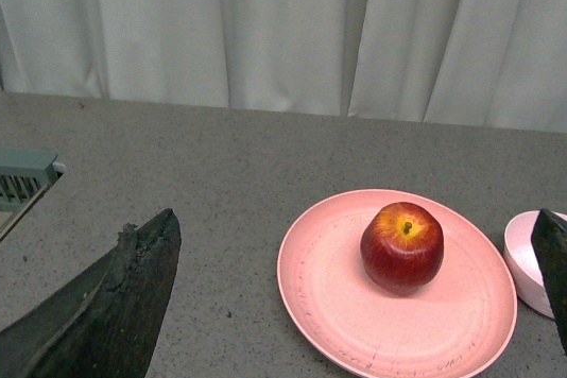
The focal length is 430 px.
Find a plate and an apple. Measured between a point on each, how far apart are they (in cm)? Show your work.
Plate: at (432, 338), depth: about 37.9 cm
Apple: at (401, 242), depth: about 38.2 cm
Difference across the image: about 9.0 cm
Depth difference = 38.2 - 37.9 = 0.3 cm
Distance = sqrt(difference across the image^2 + depth difference^2) = sqrt(9.0^2 + 0.3^2) = 9.0 cm
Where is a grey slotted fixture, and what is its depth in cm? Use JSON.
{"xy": [12, 176], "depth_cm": 57.9}
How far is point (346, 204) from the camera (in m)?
0.50
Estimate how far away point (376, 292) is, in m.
0.42
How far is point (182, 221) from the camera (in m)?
0.49
